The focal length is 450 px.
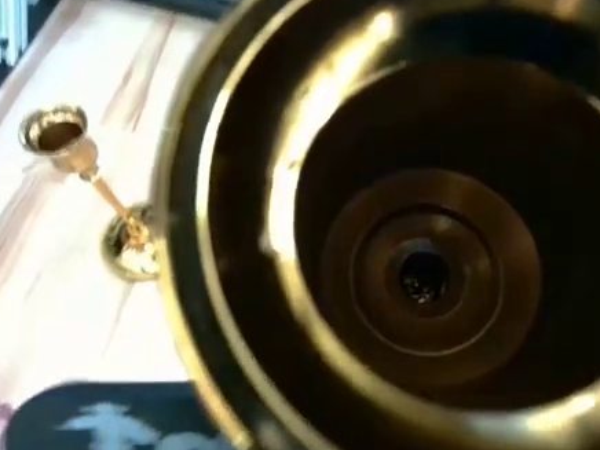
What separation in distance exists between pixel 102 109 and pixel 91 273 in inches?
6.17

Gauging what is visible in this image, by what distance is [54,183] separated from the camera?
400mm

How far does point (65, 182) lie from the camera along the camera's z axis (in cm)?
40.1

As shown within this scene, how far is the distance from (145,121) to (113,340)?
0.641 feet

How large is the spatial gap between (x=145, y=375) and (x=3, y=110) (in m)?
0.274

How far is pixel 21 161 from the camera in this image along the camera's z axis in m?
0.408

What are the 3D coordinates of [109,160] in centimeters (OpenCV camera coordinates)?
(-16.4, -5.7, 41.0)

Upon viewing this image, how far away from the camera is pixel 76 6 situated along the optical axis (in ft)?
1.570

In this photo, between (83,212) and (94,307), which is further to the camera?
(83,212)

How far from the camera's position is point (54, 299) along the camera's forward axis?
36.3cm

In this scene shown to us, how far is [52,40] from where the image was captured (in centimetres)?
46.0

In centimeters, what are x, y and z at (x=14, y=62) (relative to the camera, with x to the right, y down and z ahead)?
(-26.7, -15.3, 44.8)

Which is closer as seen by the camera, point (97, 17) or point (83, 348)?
point (83, 348)

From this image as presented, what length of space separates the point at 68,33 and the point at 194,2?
5.00 inches

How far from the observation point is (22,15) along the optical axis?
1.455ft

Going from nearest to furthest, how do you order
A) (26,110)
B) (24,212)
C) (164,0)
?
(24,212), (26,110), (164,0)

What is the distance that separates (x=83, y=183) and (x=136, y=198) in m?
0.048

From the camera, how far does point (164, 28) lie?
47.1 cm

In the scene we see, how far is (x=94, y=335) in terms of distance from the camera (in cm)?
35.3

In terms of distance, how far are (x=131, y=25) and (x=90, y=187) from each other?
18.6 cm

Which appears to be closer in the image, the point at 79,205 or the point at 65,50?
the point at 79,205

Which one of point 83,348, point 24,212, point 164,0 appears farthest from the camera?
point 164,0

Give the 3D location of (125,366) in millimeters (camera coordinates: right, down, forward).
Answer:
(-125, 103, 344)
